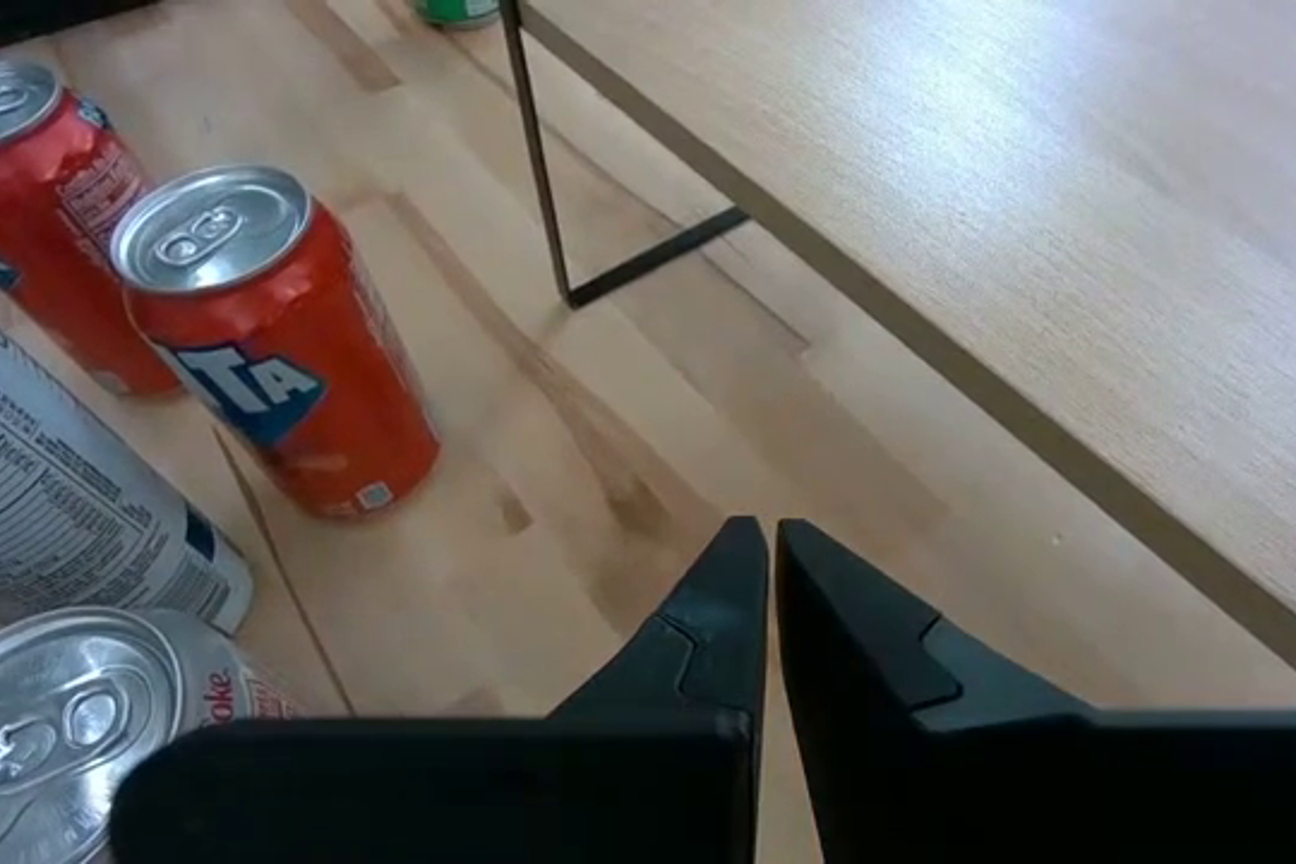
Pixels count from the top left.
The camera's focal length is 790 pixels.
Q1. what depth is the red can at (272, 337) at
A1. approx. 22.1 centimeters

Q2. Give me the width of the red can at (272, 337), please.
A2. approx. 6.3 centimeters

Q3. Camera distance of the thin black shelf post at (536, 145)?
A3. approx. 29.7 centimeters

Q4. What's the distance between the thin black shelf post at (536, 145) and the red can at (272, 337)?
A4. approx. 12.5 centimeters

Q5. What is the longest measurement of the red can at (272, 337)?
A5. approx. 12.7 centimeters

